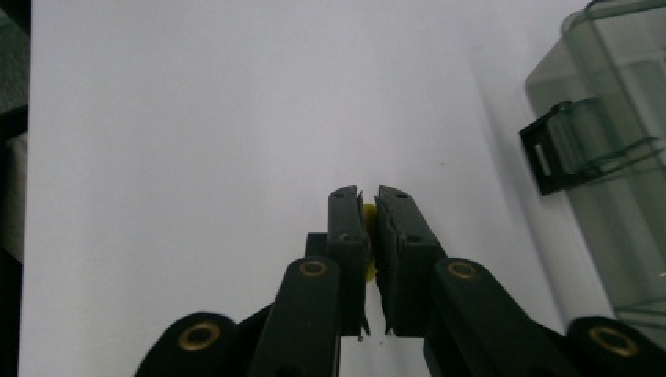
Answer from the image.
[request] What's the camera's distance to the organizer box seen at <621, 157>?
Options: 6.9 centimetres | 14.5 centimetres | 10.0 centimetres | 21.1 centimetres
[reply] 10.0 centimetres
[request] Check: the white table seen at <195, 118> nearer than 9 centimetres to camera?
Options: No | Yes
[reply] No
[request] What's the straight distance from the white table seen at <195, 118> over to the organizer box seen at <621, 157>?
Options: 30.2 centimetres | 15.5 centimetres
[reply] 15.5 centimetres
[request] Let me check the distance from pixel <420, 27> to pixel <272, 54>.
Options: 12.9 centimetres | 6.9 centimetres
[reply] 6.9 centimetres
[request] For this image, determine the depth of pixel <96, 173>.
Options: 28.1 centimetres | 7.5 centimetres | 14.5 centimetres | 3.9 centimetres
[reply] 14.5 centimetres
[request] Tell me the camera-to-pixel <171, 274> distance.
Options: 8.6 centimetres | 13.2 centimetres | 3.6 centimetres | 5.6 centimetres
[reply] 13.2 centimetres
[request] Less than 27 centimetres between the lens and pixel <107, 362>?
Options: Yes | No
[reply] Yes
